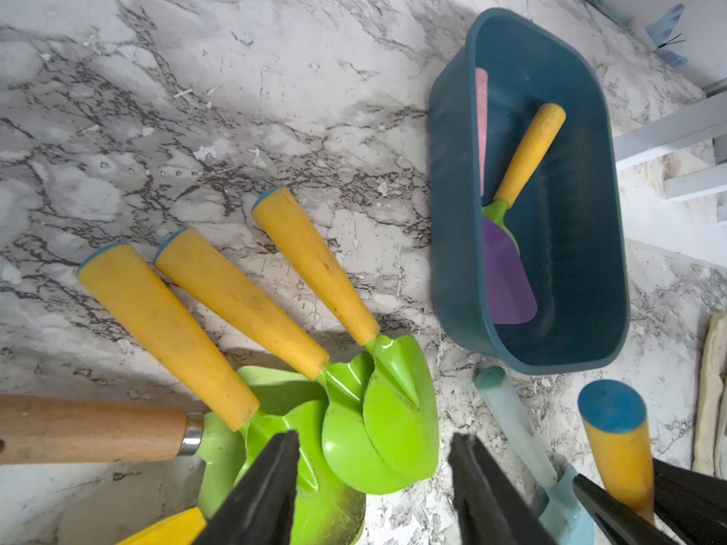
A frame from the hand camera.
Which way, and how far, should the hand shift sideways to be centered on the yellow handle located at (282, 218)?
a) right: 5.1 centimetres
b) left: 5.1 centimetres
b

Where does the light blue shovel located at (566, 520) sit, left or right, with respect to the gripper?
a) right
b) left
a

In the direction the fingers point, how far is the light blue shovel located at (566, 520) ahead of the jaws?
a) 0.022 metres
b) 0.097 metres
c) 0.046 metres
b

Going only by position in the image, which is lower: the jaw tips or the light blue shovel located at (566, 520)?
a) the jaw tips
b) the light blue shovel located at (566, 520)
b

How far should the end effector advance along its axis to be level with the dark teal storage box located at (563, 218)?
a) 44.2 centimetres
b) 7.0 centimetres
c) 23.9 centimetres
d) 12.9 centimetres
c

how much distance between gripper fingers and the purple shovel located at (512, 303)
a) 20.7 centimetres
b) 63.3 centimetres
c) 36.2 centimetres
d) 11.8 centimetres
a

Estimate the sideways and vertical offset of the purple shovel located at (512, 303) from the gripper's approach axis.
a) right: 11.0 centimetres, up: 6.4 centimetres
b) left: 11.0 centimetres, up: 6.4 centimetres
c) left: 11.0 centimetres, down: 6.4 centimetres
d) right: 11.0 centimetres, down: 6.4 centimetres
d

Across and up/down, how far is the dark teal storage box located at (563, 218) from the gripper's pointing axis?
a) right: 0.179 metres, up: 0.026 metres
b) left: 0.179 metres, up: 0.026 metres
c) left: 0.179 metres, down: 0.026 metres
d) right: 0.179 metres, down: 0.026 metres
d

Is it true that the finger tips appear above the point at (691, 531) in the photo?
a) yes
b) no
a

